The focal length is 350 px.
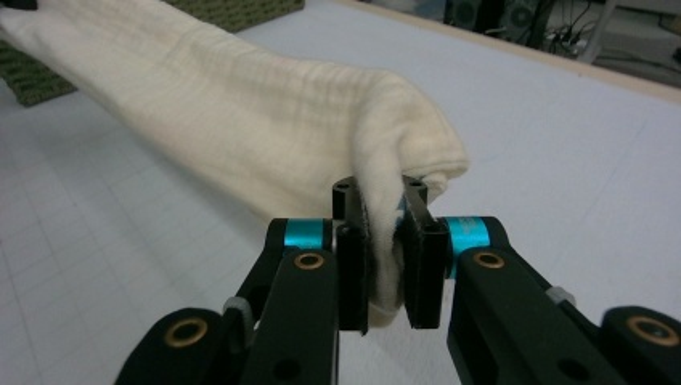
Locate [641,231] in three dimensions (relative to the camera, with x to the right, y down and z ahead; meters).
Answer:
(0.184, 0.023, 0.210)

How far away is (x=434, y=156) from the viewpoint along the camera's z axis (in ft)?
0.42

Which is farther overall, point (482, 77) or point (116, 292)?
point (482, 77)

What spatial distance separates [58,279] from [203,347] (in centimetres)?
22.4

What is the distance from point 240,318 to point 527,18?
5.884 ft

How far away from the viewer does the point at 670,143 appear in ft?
0.87

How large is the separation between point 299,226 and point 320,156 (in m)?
0.06

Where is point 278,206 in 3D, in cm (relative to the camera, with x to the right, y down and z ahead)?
(-2.7, 0.6, 15.8)

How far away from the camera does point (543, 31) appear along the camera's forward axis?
163.6 cm

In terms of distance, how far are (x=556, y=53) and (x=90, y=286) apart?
6.939ft

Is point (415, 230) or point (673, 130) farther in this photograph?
point (673, 130)

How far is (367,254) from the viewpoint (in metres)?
0.08

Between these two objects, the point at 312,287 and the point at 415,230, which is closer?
the point at 312,287

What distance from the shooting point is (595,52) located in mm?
1533

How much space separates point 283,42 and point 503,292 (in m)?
0.45

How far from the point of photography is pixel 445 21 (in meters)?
1.60

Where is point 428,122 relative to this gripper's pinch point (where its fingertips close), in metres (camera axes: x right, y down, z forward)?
(0.025, -0.035, 0.019)

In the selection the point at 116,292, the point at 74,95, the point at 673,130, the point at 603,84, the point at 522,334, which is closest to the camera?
the point at 522,334

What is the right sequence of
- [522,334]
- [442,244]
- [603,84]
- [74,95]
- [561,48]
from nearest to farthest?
[522,334] → [442,244] → [603,84] → [74,95] → [561,48]

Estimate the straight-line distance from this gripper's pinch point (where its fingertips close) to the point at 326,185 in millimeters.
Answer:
37

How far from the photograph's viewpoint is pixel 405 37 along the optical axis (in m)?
0.44

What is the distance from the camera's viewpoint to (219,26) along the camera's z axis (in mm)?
458

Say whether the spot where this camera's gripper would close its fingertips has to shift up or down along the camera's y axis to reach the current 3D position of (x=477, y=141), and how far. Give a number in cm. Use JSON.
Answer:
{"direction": "up", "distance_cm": 5.0}

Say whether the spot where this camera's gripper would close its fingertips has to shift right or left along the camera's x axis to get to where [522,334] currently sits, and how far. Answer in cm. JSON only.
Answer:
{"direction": "right", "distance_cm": 1.7}

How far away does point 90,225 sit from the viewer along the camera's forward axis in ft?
0.79

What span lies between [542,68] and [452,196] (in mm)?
225

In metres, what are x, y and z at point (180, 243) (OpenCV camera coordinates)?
(-0.103, 0.032, 0.226)
